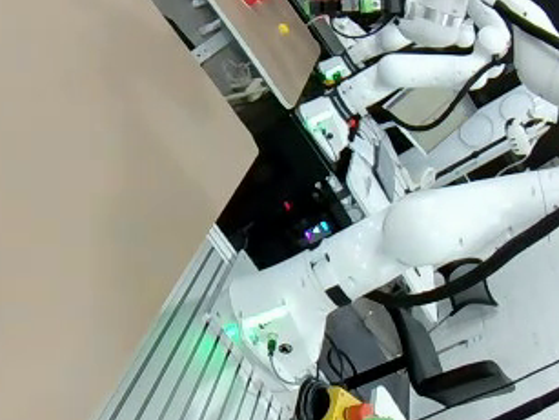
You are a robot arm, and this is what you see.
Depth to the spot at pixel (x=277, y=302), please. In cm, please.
105.2 centimeters

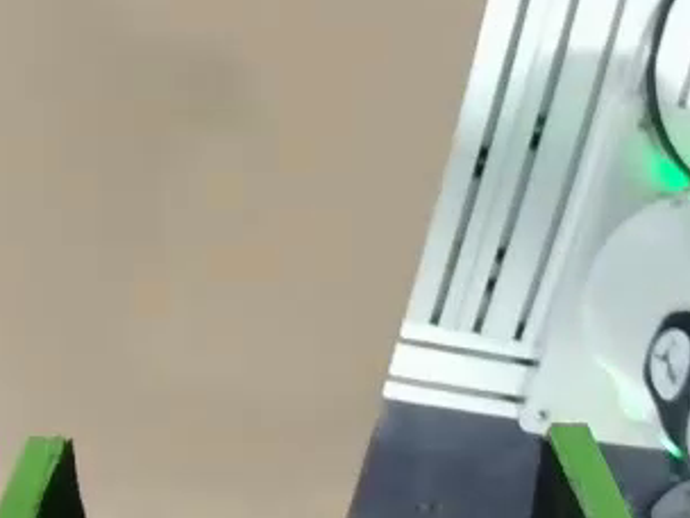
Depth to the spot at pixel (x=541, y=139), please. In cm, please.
49.4 centimeters

